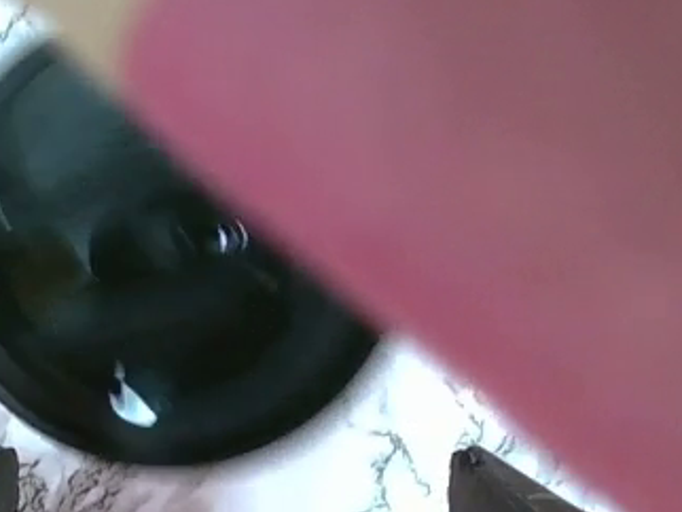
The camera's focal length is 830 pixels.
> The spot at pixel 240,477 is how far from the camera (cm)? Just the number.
25.5
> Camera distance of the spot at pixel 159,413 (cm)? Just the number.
24.0
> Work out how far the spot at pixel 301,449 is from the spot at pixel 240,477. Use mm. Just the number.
22
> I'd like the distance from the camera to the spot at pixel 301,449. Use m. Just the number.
0.255
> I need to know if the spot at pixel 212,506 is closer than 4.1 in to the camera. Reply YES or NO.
NO
